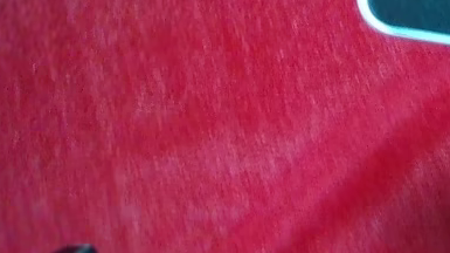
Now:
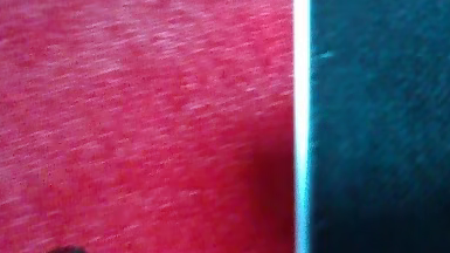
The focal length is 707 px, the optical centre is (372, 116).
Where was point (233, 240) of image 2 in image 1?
out of view
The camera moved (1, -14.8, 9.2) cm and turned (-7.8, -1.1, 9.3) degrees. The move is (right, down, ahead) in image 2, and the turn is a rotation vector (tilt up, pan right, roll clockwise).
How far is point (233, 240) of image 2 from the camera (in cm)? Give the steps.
In image 1: out of view, so can't triangulate
Estimated depth ≈ 18.7 cm
